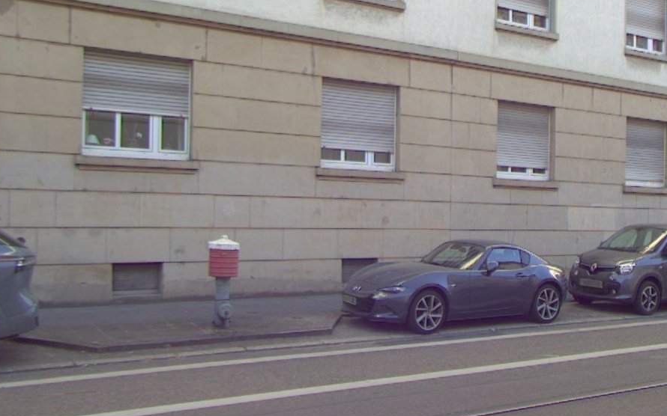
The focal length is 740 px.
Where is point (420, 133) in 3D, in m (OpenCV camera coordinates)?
(1.78, -1.44, 14.81)

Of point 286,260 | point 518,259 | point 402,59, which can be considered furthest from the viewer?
point 402,59

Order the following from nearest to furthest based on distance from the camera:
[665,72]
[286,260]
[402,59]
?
[286,260]
[402,59]
[665,72]

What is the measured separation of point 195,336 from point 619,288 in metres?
7.36

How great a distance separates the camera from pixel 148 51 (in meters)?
12.5

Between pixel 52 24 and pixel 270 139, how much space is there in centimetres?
384

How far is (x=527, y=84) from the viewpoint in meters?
16.1

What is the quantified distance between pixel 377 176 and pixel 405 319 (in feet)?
15.0

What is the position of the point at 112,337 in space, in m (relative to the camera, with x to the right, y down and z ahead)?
(-2.56, 1.46, 8.95)

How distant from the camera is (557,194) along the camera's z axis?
1659 centimetres

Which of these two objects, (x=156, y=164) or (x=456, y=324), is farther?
(x=156, y=164)

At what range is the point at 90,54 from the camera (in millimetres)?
12073

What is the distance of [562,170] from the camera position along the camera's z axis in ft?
54.6

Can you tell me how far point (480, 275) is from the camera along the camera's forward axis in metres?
10.8

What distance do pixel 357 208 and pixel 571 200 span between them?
5.76 meters

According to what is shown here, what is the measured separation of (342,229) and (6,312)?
7.07 m

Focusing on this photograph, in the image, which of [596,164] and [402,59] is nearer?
[402,59]

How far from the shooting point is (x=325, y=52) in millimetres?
13800

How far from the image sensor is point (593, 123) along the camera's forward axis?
56.3ft

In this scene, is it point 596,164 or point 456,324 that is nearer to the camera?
point 456,324

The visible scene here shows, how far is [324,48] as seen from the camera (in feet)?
45.4

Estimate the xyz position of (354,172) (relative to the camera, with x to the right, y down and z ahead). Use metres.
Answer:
(0.41, -0.64, 14.06)

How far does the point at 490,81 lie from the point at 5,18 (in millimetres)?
9190
